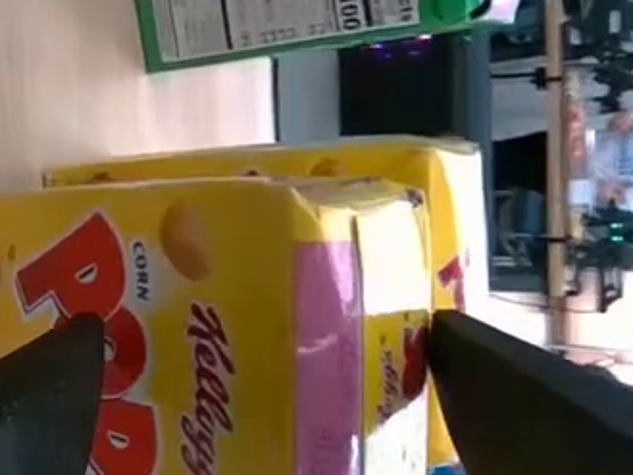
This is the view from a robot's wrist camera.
Input: Can you estimate how far the yellow cereal box located at (x=187, y=362) is from point (x=104, y=429)? (Unit: millimeters) Leave out the unit.
Output: 24
Input: How far away from the viewer does point (x=216, y=297) sit? (Unit: millimeters) Leave out the unit.
Output: 94
Input: For this image, determine the depth of the yellow cereal box located at (x=187, y=362). (Unit: millimeters) Leave out the unit.
Output: 97
Input: point (x=605, y=260) further than 2000 millimetres from cam
Output: Yes
Input: I want to know how far point (x=568, y=260) is from the camera. (Unit: millimeters) Leave out the unit.
Output: 2972
